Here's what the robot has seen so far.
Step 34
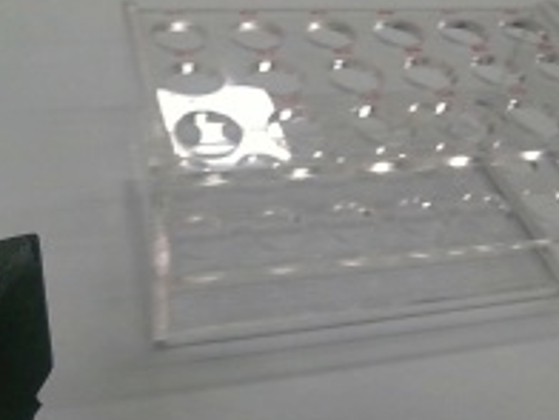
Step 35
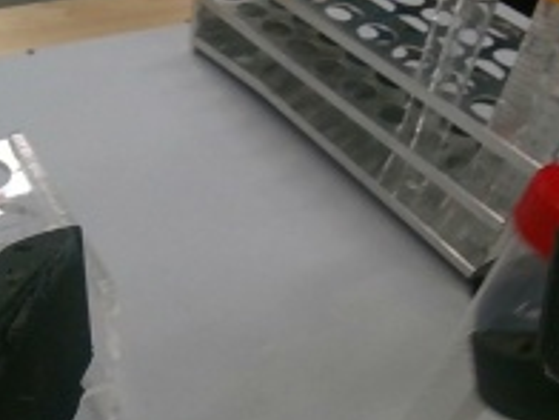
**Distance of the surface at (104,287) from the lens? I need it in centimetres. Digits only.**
16.2

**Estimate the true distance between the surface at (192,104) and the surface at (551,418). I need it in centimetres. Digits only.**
27.9

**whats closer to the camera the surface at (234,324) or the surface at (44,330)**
surface at (44,330)

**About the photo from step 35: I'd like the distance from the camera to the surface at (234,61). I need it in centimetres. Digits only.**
37.7

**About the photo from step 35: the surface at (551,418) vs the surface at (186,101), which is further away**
surface at (186,101)

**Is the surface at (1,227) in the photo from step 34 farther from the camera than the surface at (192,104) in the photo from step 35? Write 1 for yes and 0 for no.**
0

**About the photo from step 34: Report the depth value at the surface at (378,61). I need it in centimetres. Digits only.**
19.5

